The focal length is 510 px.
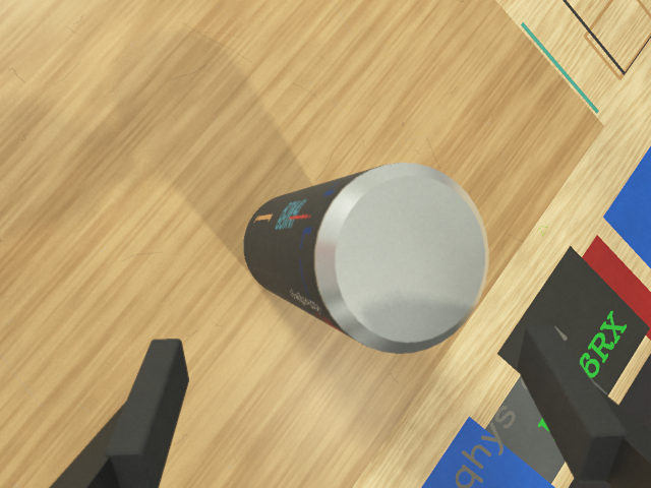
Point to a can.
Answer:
(375, 254)

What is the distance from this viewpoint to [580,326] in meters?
0.323

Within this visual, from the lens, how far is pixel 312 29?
0.868ft

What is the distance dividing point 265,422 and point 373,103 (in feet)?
0.587

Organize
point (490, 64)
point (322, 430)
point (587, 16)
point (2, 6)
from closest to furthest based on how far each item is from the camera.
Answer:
point (2, 6), point (322, 430), point (490, 64), point (587, 16)

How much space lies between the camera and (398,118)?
281 mm

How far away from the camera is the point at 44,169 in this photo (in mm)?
228

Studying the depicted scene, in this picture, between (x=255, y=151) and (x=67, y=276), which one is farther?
(x=255, y=151)

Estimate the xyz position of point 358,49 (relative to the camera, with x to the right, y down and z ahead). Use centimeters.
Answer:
(1.8, -10.5, 27.2)

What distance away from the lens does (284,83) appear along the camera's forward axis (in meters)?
0.261

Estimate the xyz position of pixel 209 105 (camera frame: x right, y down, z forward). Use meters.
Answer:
(-0.057, -0.068, 0.249)

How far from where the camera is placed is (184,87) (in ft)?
0.806

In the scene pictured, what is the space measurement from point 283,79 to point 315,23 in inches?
1.39

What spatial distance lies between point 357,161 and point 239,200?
0.067m

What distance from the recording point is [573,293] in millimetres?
321

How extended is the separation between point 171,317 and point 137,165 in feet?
0.245

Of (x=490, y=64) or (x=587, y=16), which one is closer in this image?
(x=490, y=64)

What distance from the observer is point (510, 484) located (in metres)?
0.310
